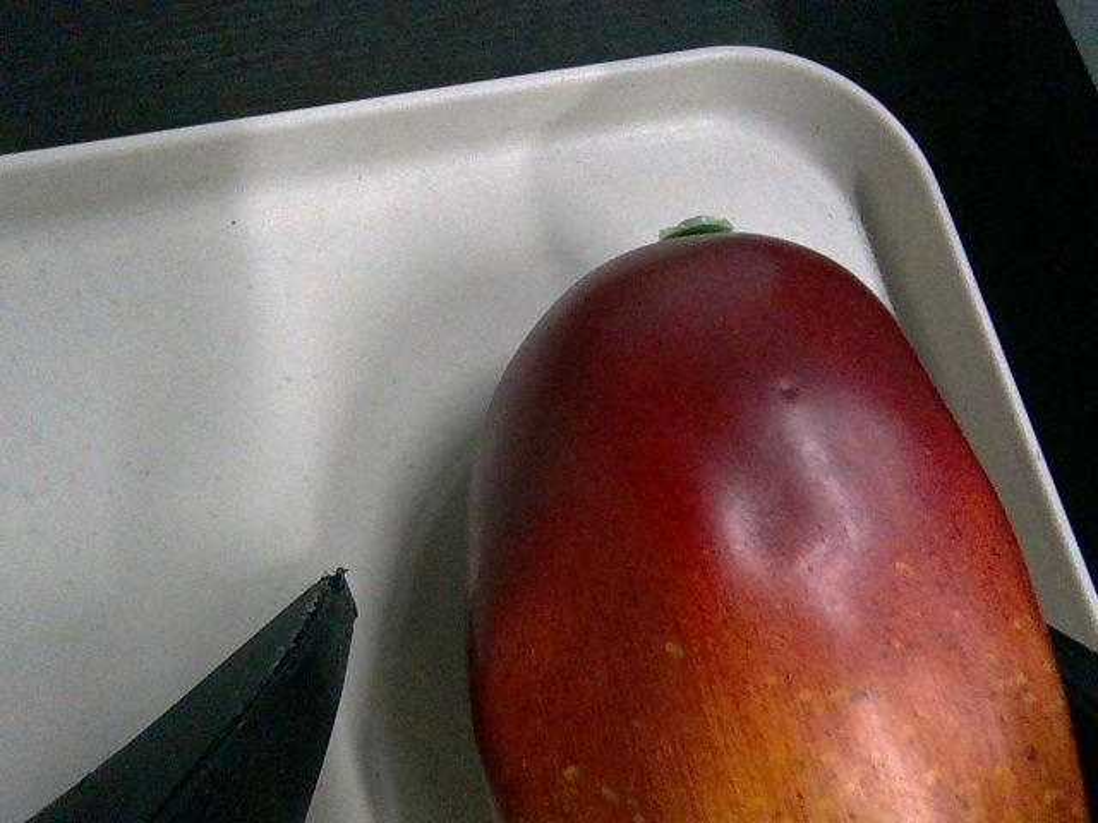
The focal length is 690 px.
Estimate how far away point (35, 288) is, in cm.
10.9
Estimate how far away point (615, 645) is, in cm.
6.5
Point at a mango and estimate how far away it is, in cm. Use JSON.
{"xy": [755, 566], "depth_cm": 6.4}
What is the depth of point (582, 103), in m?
0.12
